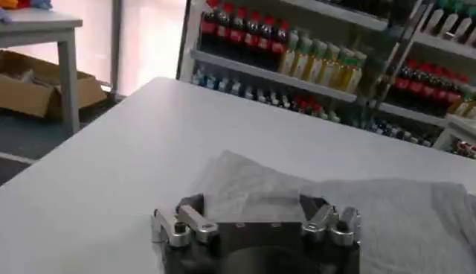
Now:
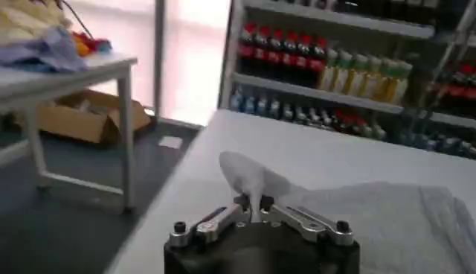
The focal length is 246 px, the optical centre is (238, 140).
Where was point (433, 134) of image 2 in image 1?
[381, 123]
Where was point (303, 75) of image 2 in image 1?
[265, 58]
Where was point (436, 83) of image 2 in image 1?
[385, 74]
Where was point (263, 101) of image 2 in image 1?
[225, 82]
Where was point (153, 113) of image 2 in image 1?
[111, 90]
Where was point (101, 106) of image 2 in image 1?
[48, 77]
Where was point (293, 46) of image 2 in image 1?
[256, 27]
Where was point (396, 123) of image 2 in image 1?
[349, 111]
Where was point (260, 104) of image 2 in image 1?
[221, 85]
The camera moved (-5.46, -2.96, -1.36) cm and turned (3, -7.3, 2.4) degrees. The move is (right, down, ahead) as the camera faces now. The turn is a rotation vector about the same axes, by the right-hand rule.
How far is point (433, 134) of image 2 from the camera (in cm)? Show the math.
Same point in image 1: (381, 123)
Lens distortion: small
Without the rotation = (381, 123) rotated by (-3, 7.3, -2.4) degrees = (425, 128)
Shift in x = 425 − 433 = -8 px, too small to triangulate
Depth by eye ≈ 134.7 cm
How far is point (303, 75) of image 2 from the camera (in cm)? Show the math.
Same point in image 1: (265, 58)
Lens distortion: small
Without the rotation = (265, 58) rotated by (-3, 7.3, -2.4) degrees = (293, 69)
Shift in x = 293 − 303 = -10 px
Pixels from centre = 293 − 238 = 55 px
Depth = (focal length × move right − pixels from centre × move ahead) / shift = (246 × (-5.46) − 55 × (-1.36)) / (-10) = (-1343.16 − (-74.8)) / (-10) = -1268.36 / (-10) = 126.8 cm
